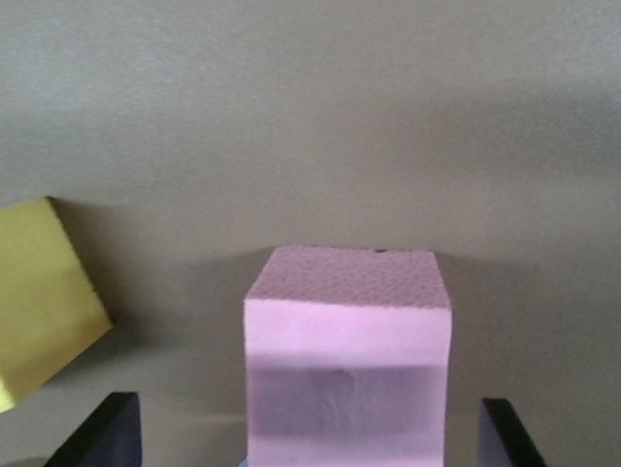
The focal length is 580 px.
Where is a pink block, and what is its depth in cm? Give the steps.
Pixel: (346, 323)
Opposite edges: (247, 366), (446, 377)
Apparent span = √((446 − 247)² + (377 − 366)²) = 199 px
True span ≈ 5.8 cm
Depth = focal length × true span / apparent span = 580 × 5.8 / 199 = 16.9 cm
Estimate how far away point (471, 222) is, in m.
0.218
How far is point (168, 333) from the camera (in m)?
0.234
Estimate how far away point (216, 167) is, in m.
0.220
